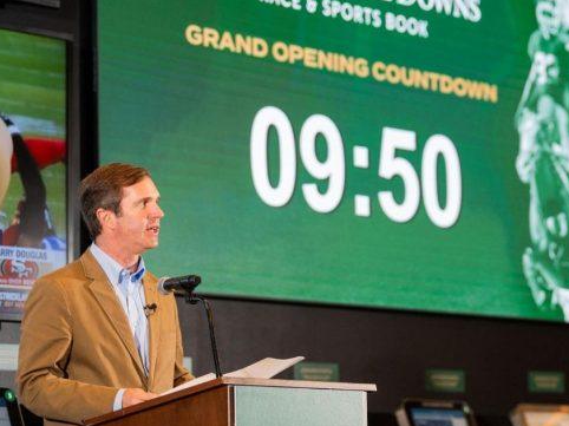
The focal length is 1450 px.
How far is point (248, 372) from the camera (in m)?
3.219
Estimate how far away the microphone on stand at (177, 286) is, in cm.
332.8
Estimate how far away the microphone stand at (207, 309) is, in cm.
327.9
